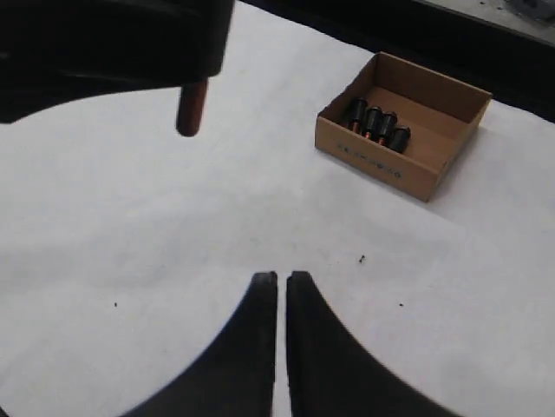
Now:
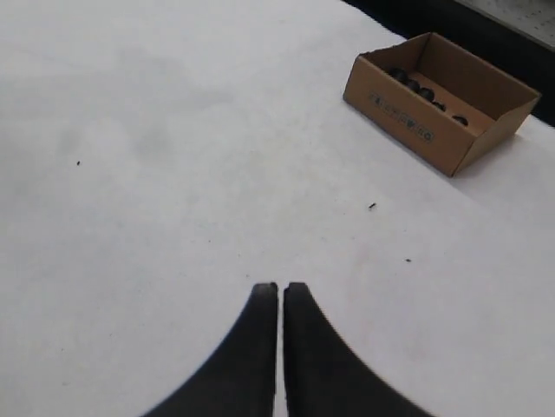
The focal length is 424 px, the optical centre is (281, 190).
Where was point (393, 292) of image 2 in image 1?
[392, 340]
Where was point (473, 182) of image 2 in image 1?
[446, 202]
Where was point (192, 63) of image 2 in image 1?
[175, 153]
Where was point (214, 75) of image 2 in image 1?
[197, 159]
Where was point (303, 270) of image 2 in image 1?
hidden
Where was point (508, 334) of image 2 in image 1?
[492, 351]
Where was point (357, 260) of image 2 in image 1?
[358, 318]
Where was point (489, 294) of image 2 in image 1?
[472, 317]
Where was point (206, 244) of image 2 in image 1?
hidden
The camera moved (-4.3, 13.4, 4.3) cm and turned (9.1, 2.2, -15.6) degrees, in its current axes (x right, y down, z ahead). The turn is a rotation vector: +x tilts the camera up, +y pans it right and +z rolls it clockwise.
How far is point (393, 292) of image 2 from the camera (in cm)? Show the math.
In image 1: (392, 340)
Lens distortion: small
With the camera's turn undone = (392, 340) rotated by (-9.1, -2.2, 15.6) degrees = (326, 443)
Shift in y = 443 - 292 = 151 px
Pixels from centre = 443 - 190 = 253 px
Depth = (focal length * move down - pixels from centre * move ahead) / shift = (424 * 13.4 - 253 * 4.3) / 151 = (5681.6 - 1087.9) / 151 = 4593.7 / 151 = 30.4 cm
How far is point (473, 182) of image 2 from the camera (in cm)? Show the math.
In image 1: (446, 202)
Lens distortion: small
With the camera's turn undone = (446, 202) rotated by (-9.1, -2.2, 15.6) degrees = (413, 311)
Shift in y = 311 - 182 = 129 px
Pixels from centre = 311 - 190 = 121 px
Depth = (focal length * move down - pixels from centre * move ahead) / shift = (424 * 13.4 - 121 * 4.3) / 129 = (5681.6 - 520.3) / 129 = 5161.3 / 129 = 40.0 cm
